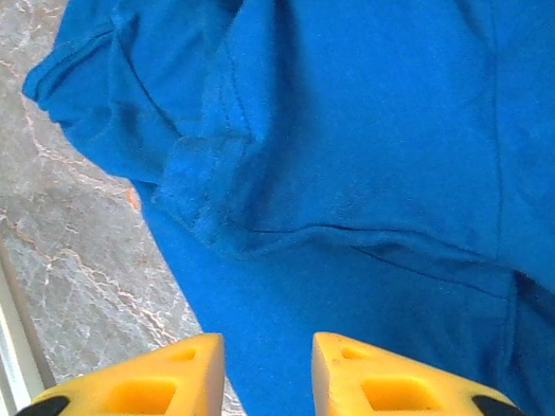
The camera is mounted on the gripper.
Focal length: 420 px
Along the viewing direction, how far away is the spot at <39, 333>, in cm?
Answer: 21.0
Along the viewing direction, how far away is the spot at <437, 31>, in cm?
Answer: 12.4
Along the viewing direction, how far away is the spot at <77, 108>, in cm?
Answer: 20.0
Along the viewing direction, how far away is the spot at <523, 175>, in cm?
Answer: 11.4
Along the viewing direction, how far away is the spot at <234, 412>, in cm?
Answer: 16.1
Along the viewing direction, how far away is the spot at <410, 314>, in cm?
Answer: 13.3
